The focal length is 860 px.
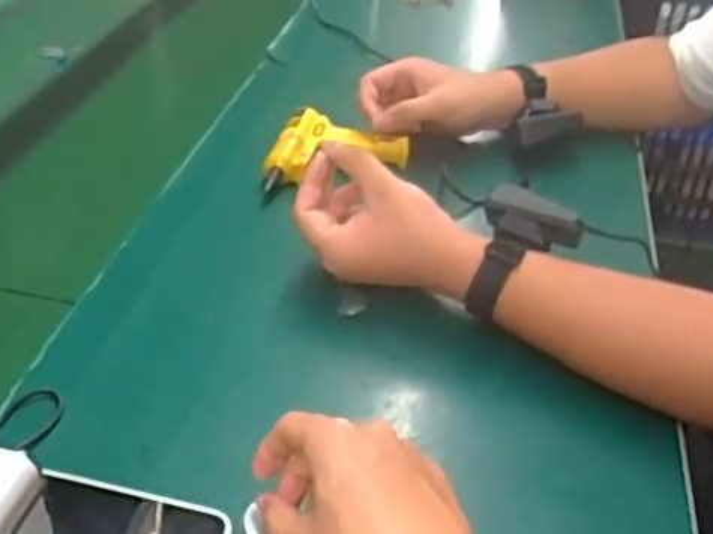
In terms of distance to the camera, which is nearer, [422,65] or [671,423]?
[671,423]

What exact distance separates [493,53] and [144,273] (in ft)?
2.281

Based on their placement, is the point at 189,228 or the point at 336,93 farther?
the point at 336,93

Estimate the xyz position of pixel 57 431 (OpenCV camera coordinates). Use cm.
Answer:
(-19.0, 10.4, 53.7)

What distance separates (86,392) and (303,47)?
2.131ft

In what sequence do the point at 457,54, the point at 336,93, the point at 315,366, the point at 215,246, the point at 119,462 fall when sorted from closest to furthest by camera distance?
the point at 119,462 < the point at 315,366 < the point at 215,246 < the point at 336,93 < the point at 457,54

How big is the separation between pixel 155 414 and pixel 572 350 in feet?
0.929

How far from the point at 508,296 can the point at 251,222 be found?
0.839 ft

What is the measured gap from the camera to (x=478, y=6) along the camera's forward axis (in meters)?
1.260

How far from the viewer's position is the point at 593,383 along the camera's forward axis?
0.591 meters

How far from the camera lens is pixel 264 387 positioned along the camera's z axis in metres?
0.595

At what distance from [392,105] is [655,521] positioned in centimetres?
44.9

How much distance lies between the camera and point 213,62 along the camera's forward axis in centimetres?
156.1

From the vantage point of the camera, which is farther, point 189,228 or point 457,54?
point 457,54

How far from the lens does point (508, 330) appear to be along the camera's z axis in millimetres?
611

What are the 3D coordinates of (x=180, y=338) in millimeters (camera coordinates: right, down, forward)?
(-129, 52, 624)

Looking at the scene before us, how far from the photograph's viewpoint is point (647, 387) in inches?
22.53

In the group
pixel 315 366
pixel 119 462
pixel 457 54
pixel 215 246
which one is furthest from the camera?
pixel 457 54

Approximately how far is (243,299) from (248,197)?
0.154 metres

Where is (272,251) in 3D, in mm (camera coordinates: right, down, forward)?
(-71, -13, 720)

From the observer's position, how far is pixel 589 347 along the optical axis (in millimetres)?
579

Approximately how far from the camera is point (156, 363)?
601 millimetres

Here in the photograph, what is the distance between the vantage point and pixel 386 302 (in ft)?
2.180
